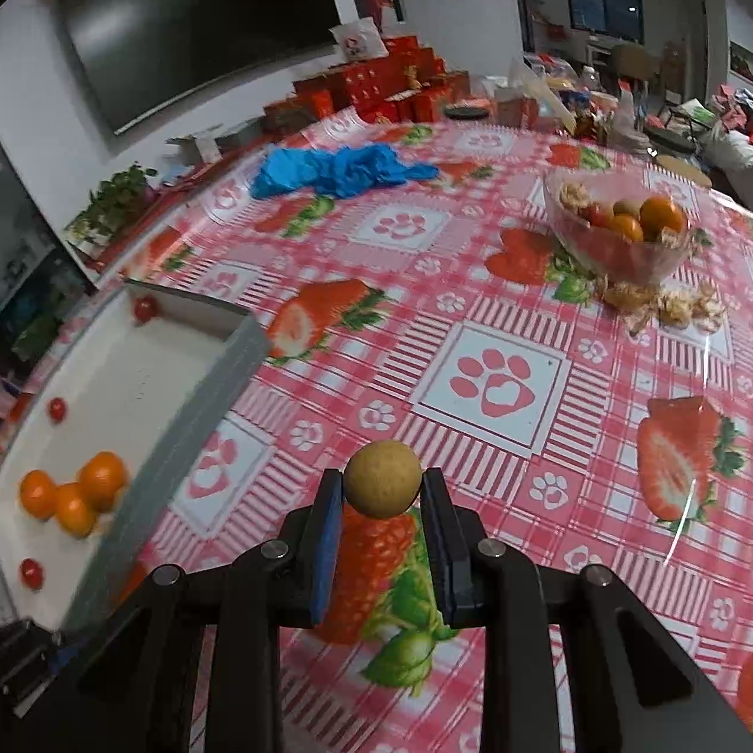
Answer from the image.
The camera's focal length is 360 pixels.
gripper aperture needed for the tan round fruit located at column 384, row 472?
~2.6 centimetres
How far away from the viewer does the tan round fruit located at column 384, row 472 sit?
~11.7 centimetres
